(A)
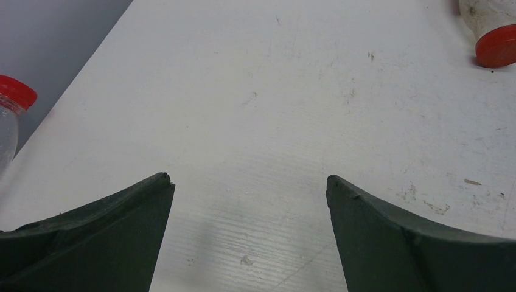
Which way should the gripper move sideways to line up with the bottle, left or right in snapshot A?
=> Right.
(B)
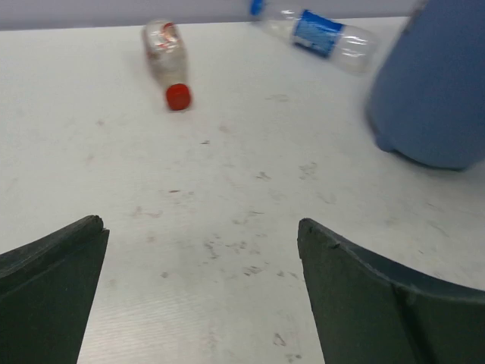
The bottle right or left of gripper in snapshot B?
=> Left.
